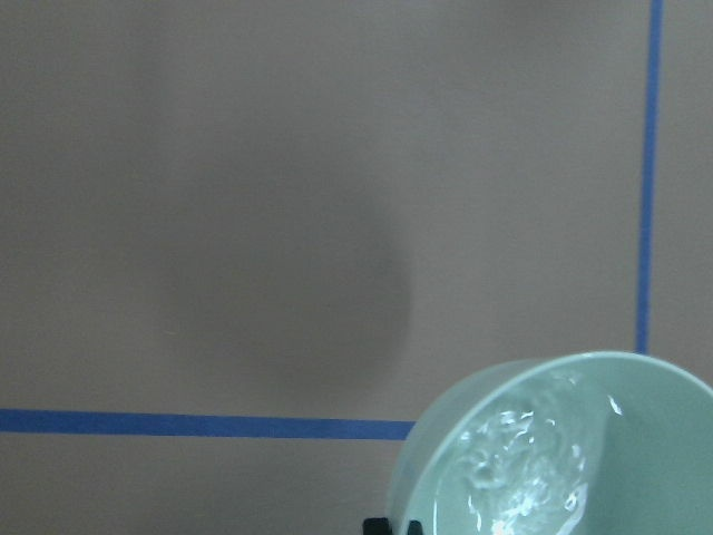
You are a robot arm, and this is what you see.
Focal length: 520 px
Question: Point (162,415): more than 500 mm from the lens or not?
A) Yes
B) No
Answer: B

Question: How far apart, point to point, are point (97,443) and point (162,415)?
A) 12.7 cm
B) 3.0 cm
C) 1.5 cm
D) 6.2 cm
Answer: B

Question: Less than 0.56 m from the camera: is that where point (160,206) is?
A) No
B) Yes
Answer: B

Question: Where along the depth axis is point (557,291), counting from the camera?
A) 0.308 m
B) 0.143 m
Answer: A

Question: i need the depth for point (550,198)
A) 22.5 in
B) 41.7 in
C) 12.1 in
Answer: C

